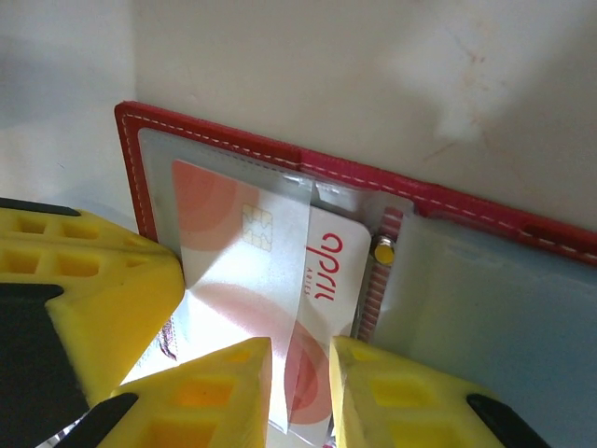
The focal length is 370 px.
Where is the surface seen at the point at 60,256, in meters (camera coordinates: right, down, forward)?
(-0.061, 0.008, 0.094)

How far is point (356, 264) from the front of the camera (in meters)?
0.077

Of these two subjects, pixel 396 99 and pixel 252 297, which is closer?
pixel 396 99

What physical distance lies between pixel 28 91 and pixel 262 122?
103mm

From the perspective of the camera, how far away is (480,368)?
0.232 ft

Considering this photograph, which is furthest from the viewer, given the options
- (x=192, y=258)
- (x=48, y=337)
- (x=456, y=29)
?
(x=192, y=258)

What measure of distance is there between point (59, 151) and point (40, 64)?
0.104ft

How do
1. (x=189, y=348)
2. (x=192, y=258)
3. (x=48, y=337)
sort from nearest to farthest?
(x=48, y=337) → (x=192, y=258) → (x=189, y=348)

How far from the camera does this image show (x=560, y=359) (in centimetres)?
6.4

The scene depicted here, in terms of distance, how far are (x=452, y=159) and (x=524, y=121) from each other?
0.012m

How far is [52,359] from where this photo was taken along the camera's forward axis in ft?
0.272

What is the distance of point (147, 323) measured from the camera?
0.339 ft

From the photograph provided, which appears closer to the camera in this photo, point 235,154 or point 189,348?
point 235,154

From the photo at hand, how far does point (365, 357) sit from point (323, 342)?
1.6 centimetres

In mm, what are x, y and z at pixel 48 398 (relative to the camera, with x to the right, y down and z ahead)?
(-59, 41, 86)

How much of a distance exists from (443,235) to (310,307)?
0.039 meters

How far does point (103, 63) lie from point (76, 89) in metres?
0.020

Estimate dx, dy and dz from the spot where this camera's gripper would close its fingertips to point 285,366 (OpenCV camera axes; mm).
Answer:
(-4, 8, 12)

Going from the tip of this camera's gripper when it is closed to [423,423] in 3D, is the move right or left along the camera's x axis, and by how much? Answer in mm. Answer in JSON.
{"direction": "right", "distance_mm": 19}

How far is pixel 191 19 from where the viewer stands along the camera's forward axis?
0.258 feet

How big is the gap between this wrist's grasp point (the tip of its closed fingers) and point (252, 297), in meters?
0.020

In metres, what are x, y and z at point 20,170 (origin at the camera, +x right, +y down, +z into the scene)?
(-0.124, -0.024, 0.164)

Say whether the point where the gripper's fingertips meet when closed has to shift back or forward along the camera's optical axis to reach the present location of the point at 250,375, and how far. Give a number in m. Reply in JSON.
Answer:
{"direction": "back", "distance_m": 0.024}

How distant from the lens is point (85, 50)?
102mm

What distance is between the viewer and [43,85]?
12.2cm

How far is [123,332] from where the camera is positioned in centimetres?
9.5
